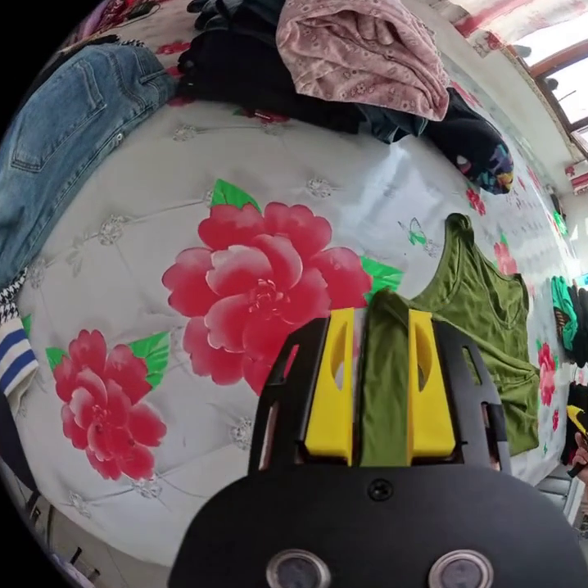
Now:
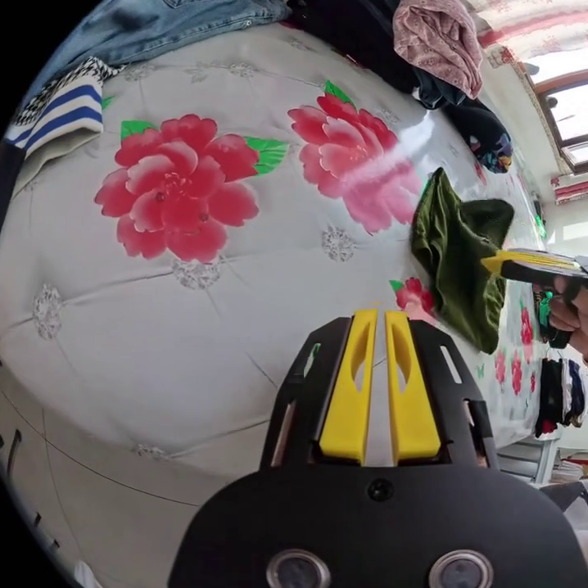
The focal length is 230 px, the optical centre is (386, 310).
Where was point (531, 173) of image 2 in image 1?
[543, 164]
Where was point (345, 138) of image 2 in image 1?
[240, 279]
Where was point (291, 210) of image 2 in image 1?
[193, 417]
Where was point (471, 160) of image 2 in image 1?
[461, 187]
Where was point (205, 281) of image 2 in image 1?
[155, 492]
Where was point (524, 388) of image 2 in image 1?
[541, 436]
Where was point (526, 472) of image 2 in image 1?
[557, 490]
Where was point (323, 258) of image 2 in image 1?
[238, 454]
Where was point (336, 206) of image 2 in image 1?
[238, 392]
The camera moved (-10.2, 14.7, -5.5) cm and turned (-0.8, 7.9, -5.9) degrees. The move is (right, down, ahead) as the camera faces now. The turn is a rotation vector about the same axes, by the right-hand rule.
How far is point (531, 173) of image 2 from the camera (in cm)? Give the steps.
Match in image 1: (543, 164)
Lens distortion: too large to triangulate
Depth ≈ 152.6 cm
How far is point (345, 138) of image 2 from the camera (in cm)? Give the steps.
Match in image 1: (240, 279)
Lens distortion: too large to triangulate
Depth ≈ 21.3 cm
